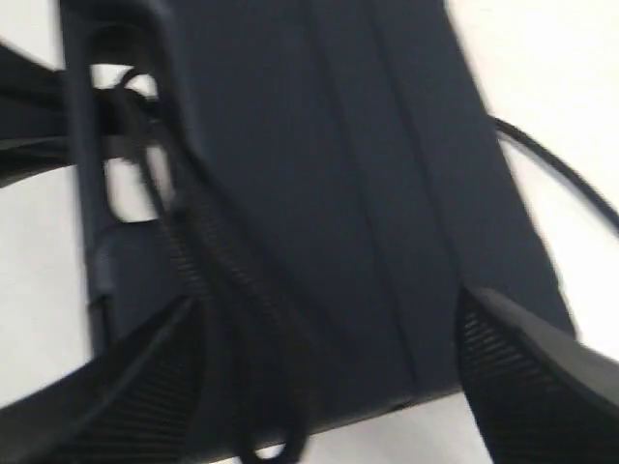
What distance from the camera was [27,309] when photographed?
342 mm

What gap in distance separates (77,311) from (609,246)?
33.2 centimetres

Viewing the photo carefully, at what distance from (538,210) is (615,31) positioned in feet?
0.390

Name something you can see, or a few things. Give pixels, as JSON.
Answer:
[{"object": "case", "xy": [368, 174]}]

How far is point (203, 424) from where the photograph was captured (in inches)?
5.22

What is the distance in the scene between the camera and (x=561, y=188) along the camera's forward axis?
271mm

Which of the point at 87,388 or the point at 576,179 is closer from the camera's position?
the point at 87,388

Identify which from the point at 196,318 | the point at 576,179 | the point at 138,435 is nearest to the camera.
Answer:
the point at 138,435

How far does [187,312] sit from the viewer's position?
0.337 ft

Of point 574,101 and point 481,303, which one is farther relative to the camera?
point 574,101

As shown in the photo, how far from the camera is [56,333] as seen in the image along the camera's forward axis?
331mm

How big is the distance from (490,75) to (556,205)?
9.0 centimetres

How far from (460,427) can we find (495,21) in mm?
244

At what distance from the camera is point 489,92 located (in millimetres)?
296

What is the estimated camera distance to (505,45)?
30.1 centimetres

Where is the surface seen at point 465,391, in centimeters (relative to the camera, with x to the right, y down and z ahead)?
(3.5, 4.0, 10.7)

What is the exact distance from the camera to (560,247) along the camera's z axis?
26.3 cm

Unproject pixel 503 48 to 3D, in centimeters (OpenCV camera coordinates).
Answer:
(12.2, -10.2, 30.0)
